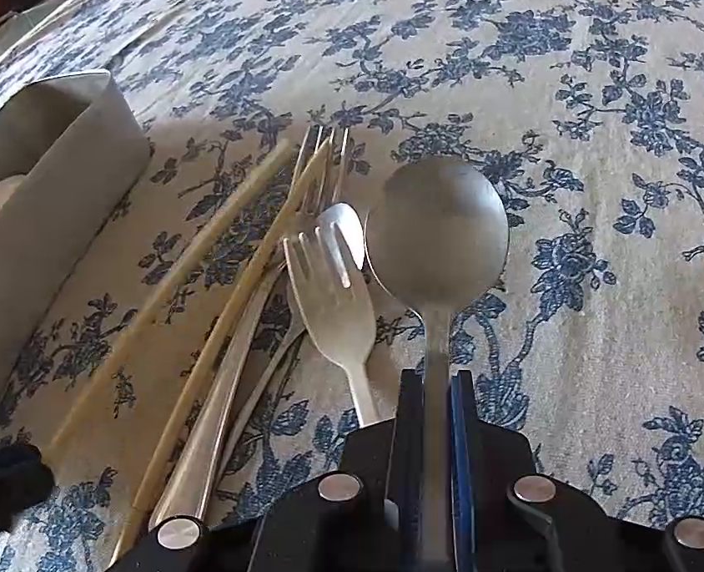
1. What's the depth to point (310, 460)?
around 15 cm
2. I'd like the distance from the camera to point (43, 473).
around 15 cm
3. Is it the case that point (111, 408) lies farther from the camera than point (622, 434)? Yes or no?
yes
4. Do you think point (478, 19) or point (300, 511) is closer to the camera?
point (300, 511)
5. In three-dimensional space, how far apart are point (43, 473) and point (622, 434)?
around 19 cm
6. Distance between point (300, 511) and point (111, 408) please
around 14 cm
